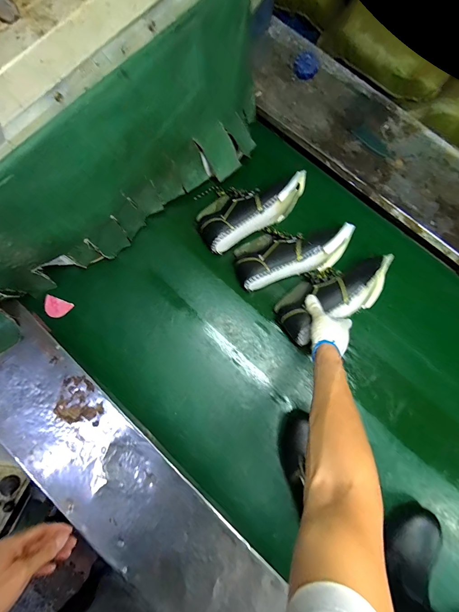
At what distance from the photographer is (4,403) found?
0.640m

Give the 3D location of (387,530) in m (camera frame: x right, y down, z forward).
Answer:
(0.331, 0.471, 0.609)

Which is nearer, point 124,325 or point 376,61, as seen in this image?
point 124,325

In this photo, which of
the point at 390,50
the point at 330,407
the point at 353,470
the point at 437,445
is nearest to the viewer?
the point at 353,470

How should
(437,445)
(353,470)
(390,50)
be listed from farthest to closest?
(390,50) > (437,445) > (353,470)

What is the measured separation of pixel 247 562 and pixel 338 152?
93.5cm

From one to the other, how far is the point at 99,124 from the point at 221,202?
0.303m

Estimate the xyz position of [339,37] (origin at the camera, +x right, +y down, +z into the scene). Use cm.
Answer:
(46.6, -113.7, 123.0)

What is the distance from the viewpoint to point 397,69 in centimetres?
122.6

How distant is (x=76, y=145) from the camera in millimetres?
509

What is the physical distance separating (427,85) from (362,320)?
1.183m

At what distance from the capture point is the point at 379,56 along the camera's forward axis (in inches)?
48.26

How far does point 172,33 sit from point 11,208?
1.353 feet

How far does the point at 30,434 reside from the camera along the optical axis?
63.1cm

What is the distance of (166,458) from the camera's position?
61.6 centimetres

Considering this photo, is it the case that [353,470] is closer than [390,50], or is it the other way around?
[353,470]

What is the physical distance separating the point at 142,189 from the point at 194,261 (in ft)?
0.685

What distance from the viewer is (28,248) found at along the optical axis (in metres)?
0.563

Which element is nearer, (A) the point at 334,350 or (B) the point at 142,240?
(A) the point at 334,350

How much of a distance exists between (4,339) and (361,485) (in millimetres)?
770

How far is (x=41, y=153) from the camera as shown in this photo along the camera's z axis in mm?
477

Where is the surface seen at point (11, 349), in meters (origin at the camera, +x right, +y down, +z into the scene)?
(-0.494, 0.098, 0.658)

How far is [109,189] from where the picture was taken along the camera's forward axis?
60.7 cm
